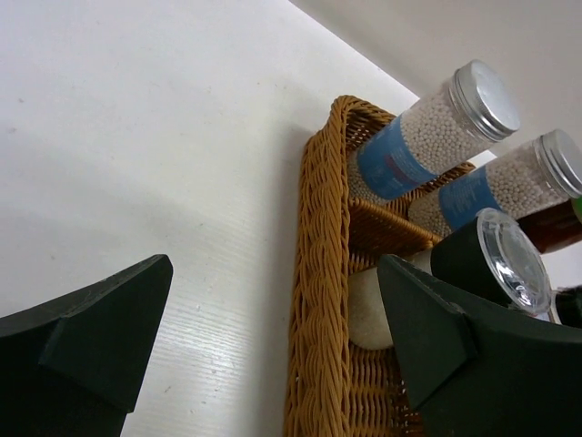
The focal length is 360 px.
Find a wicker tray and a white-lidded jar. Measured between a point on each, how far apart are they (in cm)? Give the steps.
Wicker tray: at (346, 391), depth ≈ 19.4 cm
White-lidded jar: at (457, 122), depth ≈ 24.0 cm
Offset in the image plane ≈ 18.1 cm
Depth offset = 24.0 - 19.4 = 4.6 cm
Total distance = √(offset in the image plane² + depth offset²) = √(18.1² + 4.6²) = 18.7 cm
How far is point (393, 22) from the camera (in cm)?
50.3
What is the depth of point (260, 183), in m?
0.307
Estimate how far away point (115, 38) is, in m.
0.290
